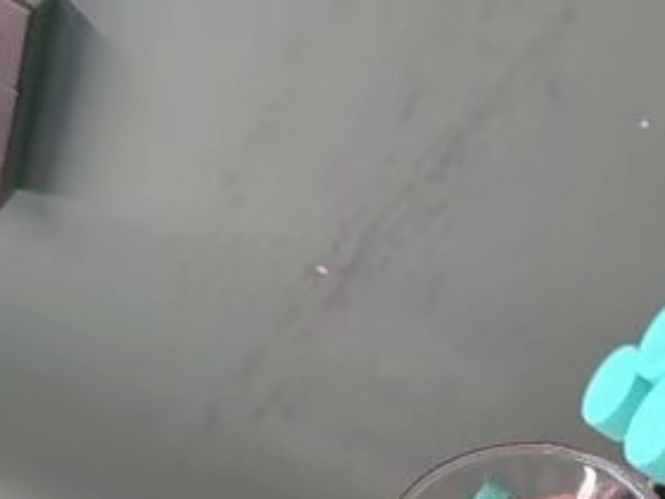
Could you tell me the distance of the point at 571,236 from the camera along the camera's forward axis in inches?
30.35

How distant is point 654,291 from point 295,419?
1.560ft

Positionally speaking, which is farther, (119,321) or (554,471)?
(119,321)

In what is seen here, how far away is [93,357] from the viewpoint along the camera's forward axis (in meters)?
1.14

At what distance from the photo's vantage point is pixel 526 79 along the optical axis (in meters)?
0.68

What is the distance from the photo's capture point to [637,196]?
71.9 centimetres

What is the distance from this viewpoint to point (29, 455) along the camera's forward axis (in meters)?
1.36

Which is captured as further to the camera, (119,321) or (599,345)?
(119,321)

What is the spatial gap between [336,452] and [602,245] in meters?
0.48

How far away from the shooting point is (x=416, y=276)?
2.846 feet

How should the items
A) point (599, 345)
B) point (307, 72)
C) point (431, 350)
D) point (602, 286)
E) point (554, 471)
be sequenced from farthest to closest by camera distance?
point (431, 350) → point (599, 345) → point (602, 286) → point (307, 72) → point (554, 471)

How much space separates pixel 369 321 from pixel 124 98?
0.31 meters

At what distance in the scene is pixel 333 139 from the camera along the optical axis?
78.5 centimetres

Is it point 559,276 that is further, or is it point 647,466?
point 559,276

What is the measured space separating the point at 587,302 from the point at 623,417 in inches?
20.17

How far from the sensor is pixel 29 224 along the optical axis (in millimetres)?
991

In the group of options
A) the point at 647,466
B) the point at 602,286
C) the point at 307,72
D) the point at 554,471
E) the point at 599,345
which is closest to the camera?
the point at 554,471

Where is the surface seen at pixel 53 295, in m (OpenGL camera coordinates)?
(-0.299, -0.051, -1.067)

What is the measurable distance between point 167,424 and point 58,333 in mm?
177

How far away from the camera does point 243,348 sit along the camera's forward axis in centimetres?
102.9

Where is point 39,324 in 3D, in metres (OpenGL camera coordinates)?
(-0.330, -0.086, -1.120)

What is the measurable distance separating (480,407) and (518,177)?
1.051 feet

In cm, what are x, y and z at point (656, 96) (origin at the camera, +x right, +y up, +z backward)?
(23.5, 11.1, -65.5)
